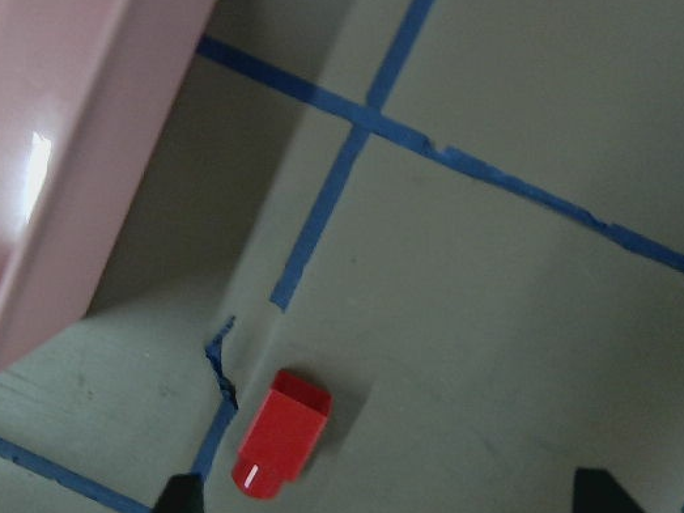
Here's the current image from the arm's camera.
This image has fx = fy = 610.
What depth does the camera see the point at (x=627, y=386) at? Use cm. 30.3 centimetres
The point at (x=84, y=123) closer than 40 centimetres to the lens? yes
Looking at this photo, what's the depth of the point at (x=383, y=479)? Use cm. 31.6 centimetres
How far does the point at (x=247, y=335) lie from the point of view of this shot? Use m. 0.311 metres
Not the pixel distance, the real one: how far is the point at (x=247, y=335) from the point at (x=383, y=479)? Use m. 0.103 metres
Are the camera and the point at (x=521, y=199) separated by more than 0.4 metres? no
